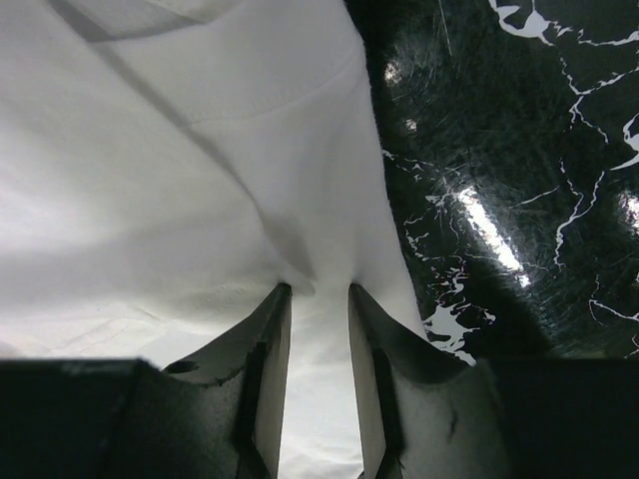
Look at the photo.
Q: distance the spot at (199, 64) and the spot at (64, 88)
(Unit: m) Digits only.
A: 0.035
Q: distance the spot at (434, 206) and the spot at (53, 225)
(Unit: m) Digits only.
A: 0.123
Q: distance the spot at (417, 122) and the spot at (436, 54)
(Unit: m) Digits only.
A: 0.018
Q: camera to the spot at (64, 88) distance pls
(Unit: m) Digits only.
A: 0.096
Q: How much further from the lens than the spot at (199, 64) is the spot at (53, 225) in m? Digits only.
A: 0.027
Q: please estimate depth for the spot at (474, 245)
(Unit: m) Digits only.
A: 0.141
Q: between the spot at (434, 206) and the spot at (436, 54) which is further from camera
A: spot at (434, 206)
Q: How far away from the viewer does the spot at (417, 122) sit in m? Digits only.
A: 0.109
